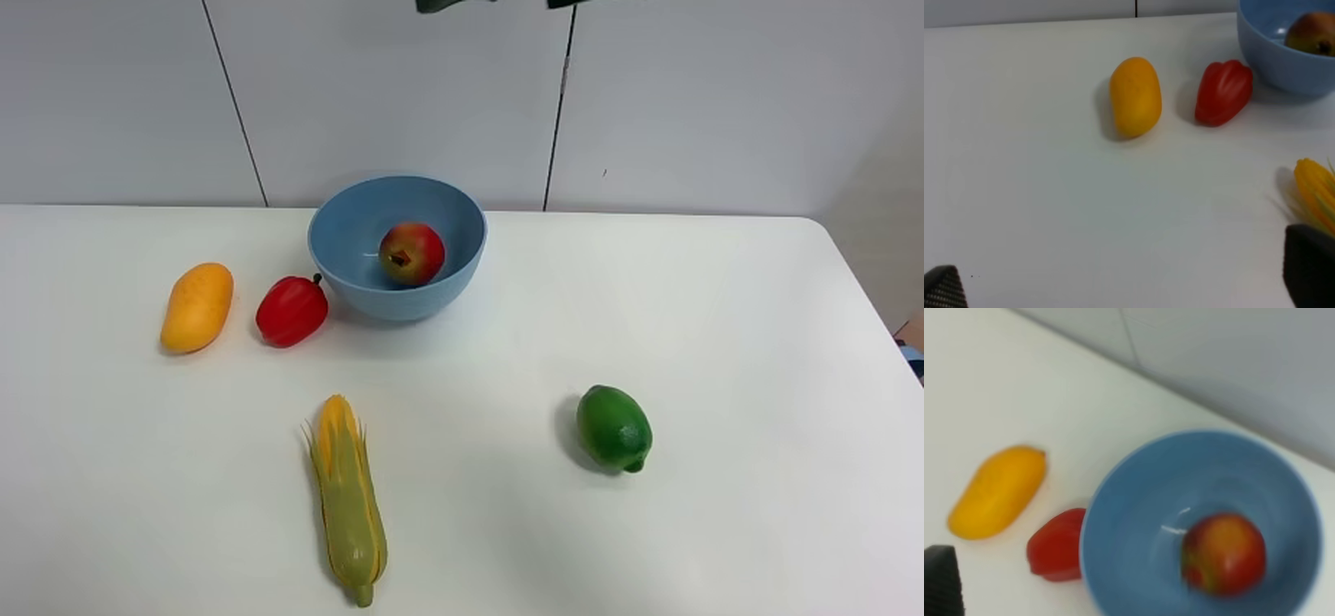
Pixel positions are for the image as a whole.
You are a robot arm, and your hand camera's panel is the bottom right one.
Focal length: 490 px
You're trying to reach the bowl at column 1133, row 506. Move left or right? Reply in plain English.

Relative to the gripper, the bowl at column 1133, row 506 is on the left.

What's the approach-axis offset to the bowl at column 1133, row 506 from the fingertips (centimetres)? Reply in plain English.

The approach-axis offset between the TCP and the bowl at column 1133, row 506 is 31.9 cm.

